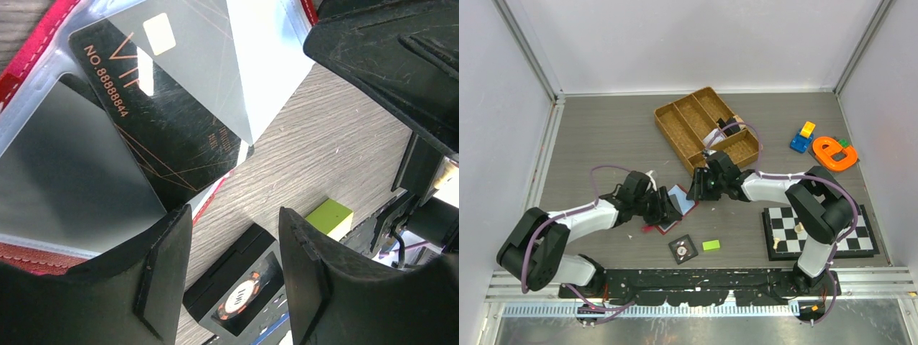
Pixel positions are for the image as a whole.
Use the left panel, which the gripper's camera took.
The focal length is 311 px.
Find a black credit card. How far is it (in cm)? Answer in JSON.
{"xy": [164, 122], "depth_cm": 11.8}
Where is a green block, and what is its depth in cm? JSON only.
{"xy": [329, 216], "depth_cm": 25.7}
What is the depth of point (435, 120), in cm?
12.7
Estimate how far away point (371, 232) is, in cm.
41.5
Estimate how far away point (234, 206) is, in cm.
18.6
